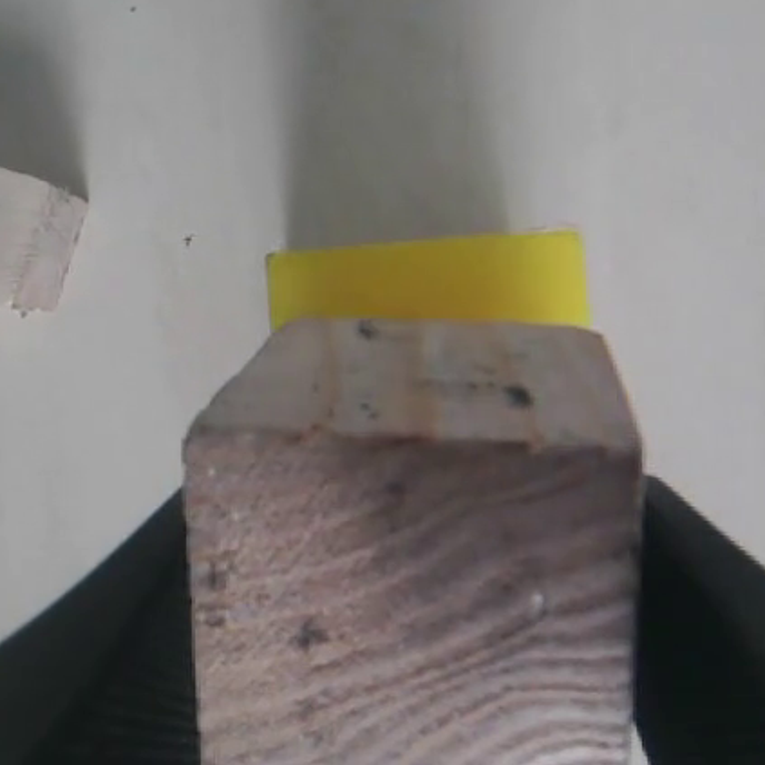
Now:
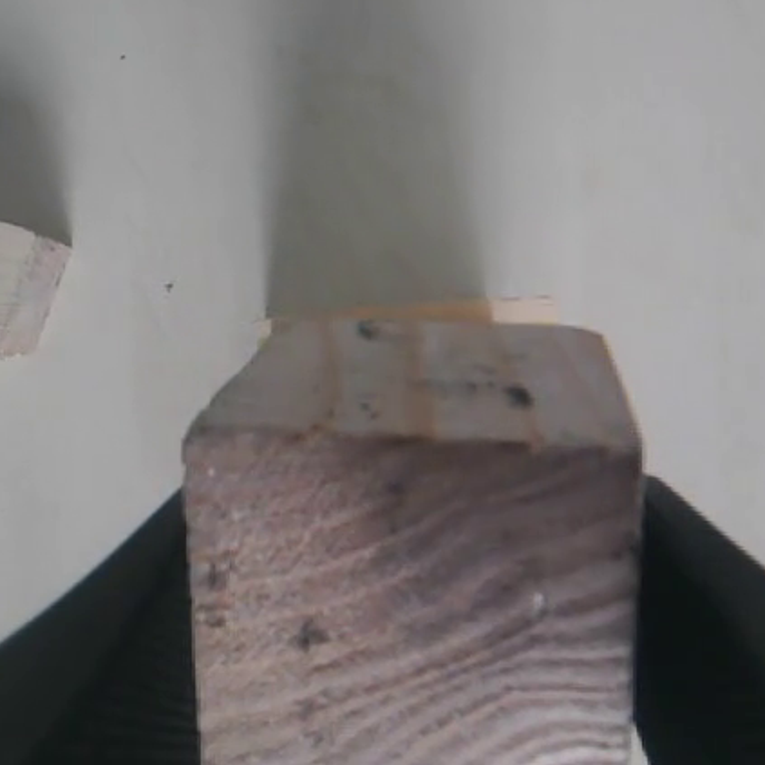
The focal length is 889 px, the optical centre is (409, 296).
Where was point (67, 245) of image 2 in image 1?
[83, 197]
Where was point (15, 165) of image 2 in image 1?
[30, 120]
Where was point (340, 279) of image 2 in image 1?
[361, 227]
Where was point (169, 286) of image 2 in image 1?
[187, 240]
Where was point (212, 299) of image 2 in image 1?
[231, 250]
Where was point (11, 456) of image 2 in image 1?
[36, 412]
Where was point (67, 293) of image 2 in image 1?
[86, 248]
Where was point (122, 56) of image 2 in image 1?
[132, 6]
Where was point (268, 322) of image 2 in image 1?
[288, 273]
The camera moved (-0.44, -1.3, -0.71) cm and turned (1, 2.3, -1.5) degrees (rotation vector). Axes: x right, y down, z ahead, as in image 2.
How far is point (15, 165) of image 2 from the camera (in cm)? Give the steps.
In image 1: (30, 120)
Lens distortion: small
With the camera's turn undone = (30, 120) rotated by (-1, -2.3, 1.5) degrees = (-7, 123)
Parallax in y = 123 - 165 = -42 px
Pixels from centre = 123 - 296 = -173 px
Depth = (focal length · move down - pixels from centre · move ahead) / parallax = (889 · (-1.3) - (-173) · (-0.71)) / (-42) = (-1155.7 - 122.83) / (-42) = -1278.53 / (-42) = 30.4 cm
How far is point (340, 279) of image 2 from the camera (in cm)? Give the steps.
In image 1: (361, 227)
Lens distortion: small
With the camera's turn undone = (361, 227) rotated by (-1, -2.3, 1.5) degrees = (327, 241)
Parallax in y = 241 - 279 = -38 px
Pixels from centre = 241 - 296 = -55 px
Depth = (focal length · move down - pixels from centre · move ahead) / parallax = (889 · (-1.3) - (-55) · (-0.71)) / (-38) = (-1155.7 - 39.05) / (-38) = -1194.75 / (-38) = 31.4 cm
